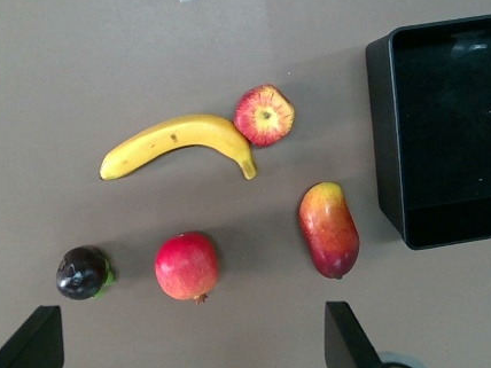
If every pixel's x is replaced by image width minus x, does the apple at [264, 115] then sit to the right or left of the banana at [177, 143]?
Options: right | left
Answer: left
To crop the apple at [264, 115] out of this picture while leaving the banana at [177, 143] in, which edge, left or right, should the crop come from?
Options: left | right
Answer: right
